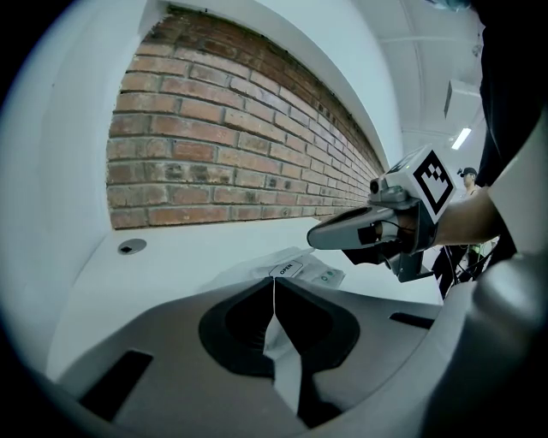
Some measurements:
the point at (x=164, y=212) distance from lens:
29.4 centimetres.
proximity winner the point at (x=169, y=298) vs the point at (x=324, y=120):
The point at (x=169, y=298).
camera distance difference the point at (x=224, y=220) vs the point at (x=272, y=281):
31.6 centimetres.
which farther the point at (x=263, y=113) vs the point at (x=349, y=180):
The point at (x=349, y=180).
